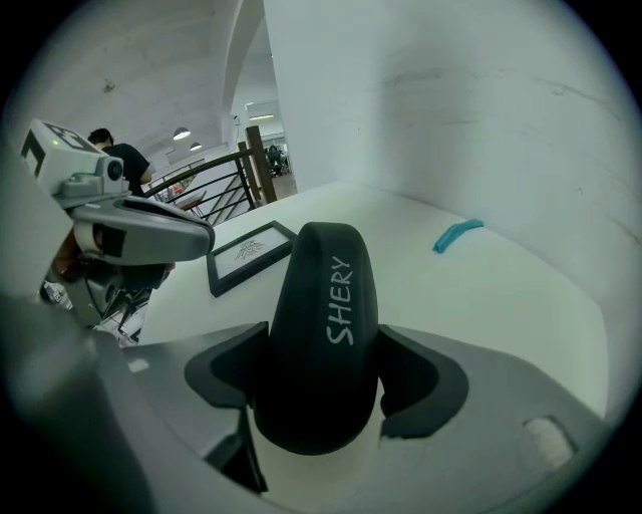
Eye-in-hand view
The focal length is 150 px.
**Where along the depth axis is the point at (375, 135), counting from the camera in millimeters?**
314 mm

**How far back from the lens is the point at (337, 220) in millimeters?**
283 mm

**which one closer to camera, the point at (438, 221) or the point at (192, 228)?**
the point at (192, 228)

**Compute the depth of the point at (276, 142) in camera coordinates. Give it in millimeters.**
4209 mm

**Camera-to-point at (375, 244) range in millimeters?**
211 mm

